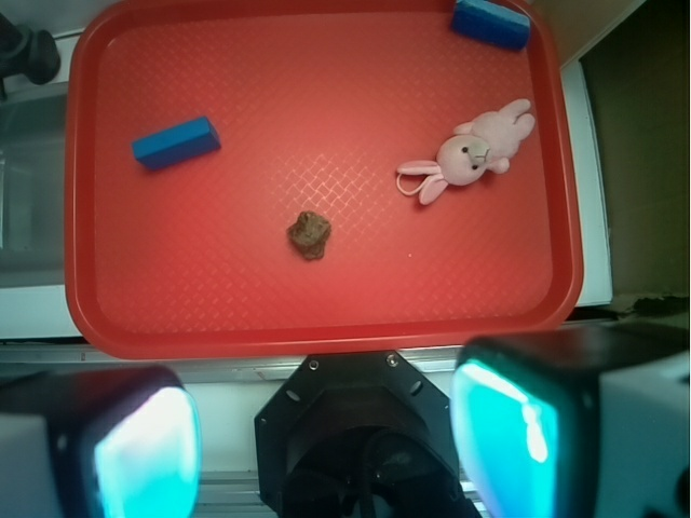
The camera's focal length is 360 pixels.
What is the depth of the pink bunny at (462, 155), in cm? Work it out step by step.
Actual size: about 11.3 cm
Opposite edges: (396, 184), (533, 126)
Size in the image = sqrt((533 - 396)^2 + (184 - 126)^2) = 149 px
Distance = focal length * actual size / size in the image = 360 * 11.3 / 149 = 27.3 cm
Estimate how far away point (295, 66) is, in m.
0.294
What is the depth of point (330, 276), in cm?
28.2
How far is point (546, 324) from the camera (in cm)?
27.0
